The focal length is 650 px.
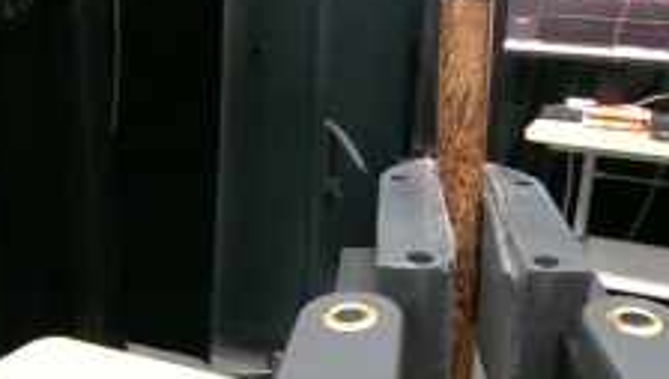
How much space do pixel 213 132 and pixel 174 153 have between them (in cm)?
11.3

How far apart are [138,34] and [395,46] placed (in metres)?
0.747

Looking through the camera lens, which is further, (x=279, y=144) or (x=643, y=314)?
(x=279, y=144)

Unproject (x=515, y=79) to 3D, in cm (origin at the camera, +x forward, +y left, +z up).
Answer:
(194.5, -55.5, 33.9)

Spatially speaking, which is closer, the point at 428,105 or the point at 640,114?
the point at 640,114

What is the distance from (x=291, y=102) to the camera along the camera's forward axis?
1.571 m

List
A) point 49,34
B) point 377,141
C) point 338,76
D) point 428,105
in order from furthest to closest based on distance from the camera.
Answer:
point 428,105, point 377,141, point 338,76, point 49,34

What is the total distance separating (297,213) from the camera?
1636mm

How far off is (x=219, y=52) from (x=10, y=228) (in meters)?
0.571

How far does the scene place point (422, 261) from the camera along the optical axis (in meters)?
0.080

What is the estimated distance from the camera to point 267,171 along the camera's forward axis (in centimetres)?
163.8

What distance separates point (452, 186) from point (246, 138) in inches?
61.67

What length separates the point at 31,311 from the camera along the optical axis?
1.507 meters

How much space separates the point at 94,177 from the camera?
4.907 feet

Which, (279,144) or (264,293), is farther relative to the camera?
(264,293)

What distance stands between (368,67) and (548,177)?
2.251ft

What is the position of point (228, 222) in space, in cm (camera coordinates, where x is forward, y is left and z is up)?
(171.6, 26.8, -8.5)

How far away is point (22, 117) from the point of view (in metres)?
1.404

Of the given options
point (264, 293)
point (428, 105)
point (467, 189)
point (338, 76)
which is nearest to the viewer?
point (467, 189)

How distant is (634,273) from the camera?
5.698ft

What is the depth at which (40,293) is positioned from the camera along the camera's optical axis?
1520 mm

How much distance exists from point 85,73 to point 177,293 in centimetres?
54.6

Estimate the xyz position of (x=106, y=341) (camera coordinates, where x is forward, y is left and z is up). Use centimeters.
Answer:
(159.9, 53.8, -36.3)
